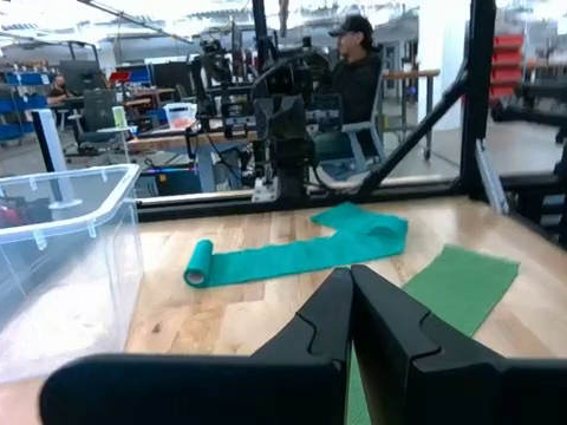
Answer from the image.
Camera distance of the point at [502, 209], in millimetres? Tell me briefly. In camera coordinates, the point at [502, 209] has a depth of 659 mm.
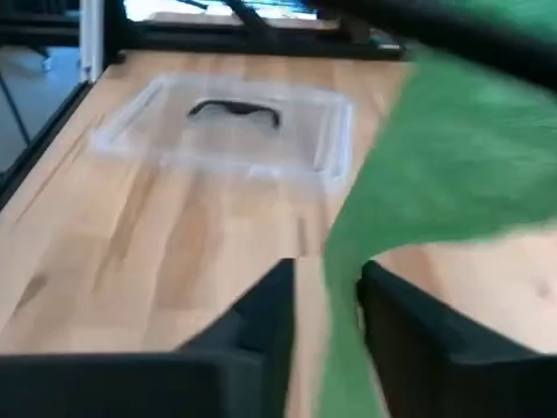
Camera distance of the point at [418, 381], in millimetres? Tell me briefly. In camera coordinates, the point at [418, 381] has a depth of 66 mm.
